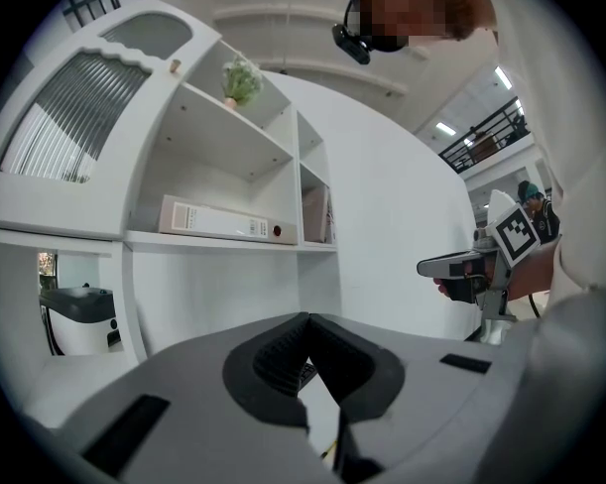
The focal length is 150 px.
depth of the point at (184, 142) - 31.8 centimetres
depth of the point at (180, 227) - 19.0 centimetres
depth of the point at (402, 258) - 98.5 centimetres
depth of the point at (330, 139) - 101.9 centimetres
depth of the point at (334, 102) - 113.1 centimetres
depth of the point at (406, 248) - 100.1 centimetres
